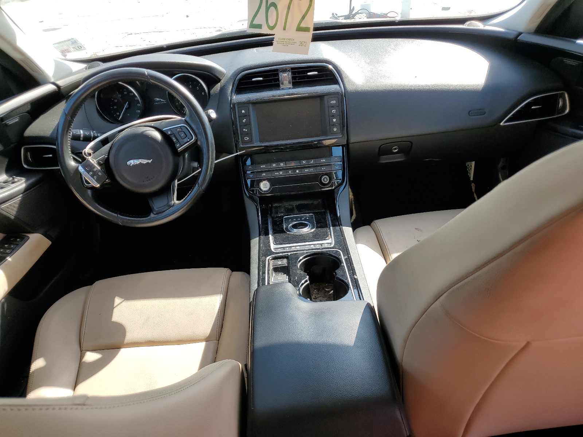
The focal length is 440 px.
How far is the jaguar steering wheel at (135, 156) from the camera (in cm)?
105.4
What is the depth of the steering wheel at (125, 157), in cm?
105.4
